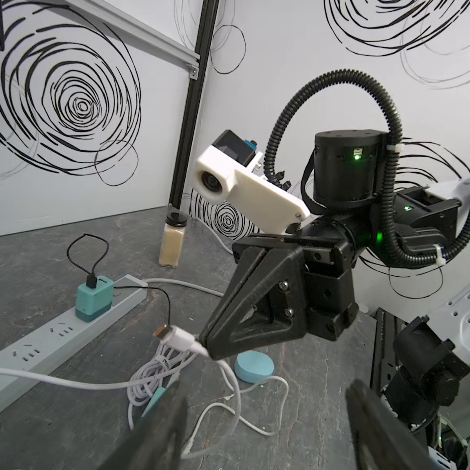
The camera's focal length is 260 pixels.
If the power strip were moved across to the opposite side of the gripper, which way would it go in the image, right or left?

right

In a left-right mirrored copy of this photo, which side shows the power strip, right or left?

right

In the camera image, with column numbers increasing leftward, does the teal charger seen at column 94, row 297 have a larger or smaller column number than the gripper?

larger

